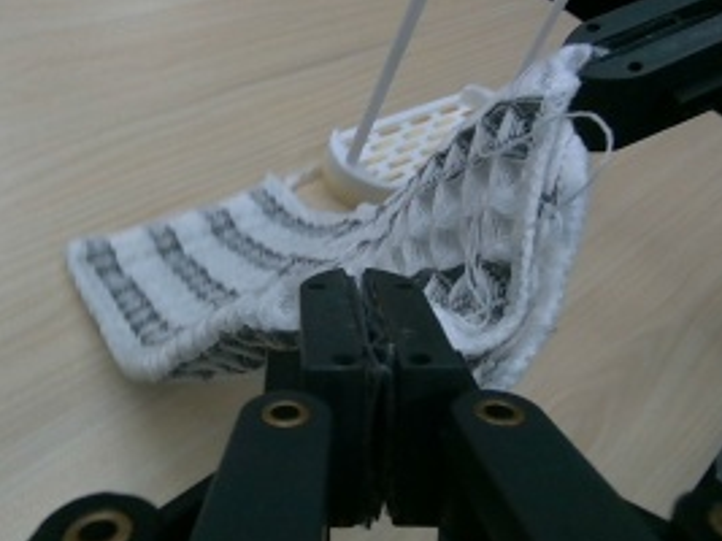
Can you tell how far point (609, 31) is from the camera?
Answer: ~14.7 centimetres.
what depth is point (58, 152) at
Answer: ~33.1 centimetres.
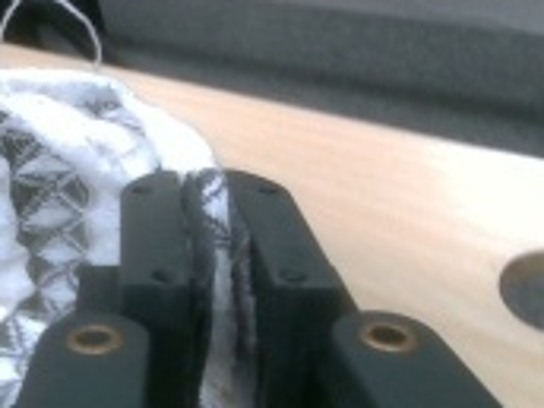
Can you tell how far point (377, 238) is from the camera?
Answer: ~39.0 centimetres.
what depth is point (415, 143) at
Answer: ~43.7 centimetres.
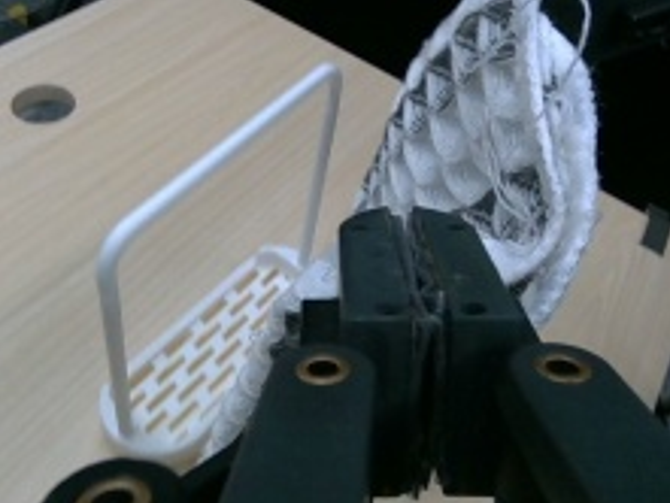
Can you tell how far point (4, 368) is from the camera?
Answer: ~39.6 centimetres.
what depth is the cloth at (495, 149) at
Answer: ~14.5 centimetres.
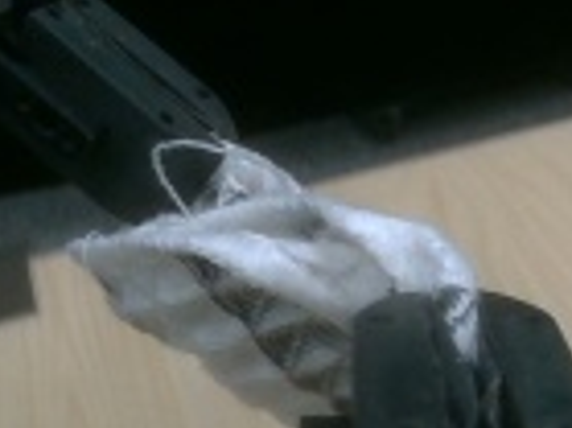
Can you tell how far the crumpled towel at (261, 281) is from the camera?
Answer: ~10.1 centimetres.
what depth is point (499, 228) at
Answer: ~40.4 centimetres.
